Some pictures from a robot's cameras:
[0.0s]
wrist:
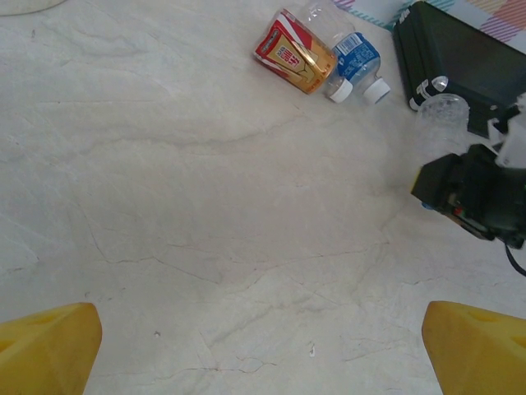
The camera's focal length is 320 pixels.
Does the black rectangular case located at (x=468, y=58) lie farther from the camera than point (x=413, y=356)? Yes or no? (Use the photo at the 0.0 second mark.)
Yes.

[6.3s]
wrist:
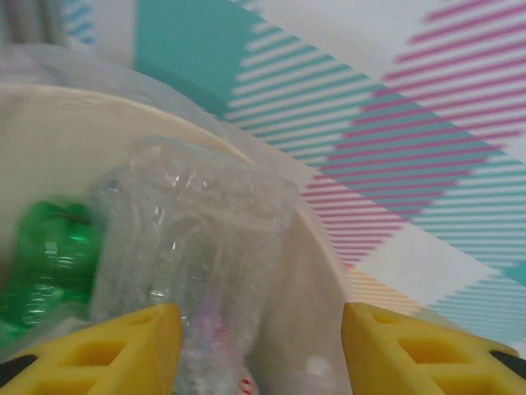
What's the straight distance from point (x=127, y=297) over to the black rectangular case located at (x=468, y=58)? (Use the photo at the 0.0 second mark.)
600 millimeters.

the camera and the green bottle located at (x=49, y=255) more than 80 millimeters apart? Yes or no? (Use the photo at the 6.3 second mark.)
Yes.

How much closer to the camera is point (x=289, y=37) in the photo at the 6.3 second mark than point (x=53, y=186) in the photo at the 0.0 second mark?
59 millimeters.

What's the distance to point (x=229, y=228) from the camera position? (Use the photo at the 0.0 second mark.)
307 millimeters.

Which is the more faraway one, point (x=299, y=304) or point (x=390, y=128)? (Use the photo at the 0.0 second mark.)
Point (x=390, y=128).

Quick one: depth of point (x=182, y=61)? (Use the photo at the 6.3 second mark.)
245 millimeters.

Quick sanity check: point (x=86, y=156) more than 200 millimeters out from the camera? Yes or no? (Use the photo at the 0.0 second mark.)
Yes.

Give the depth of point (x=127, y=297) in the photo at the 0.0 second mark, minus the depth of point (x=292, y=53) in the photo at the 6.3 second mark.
41 millimeters.

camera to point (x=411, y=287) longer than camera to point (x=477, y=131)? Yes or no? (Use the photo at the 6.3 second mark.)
Yes.

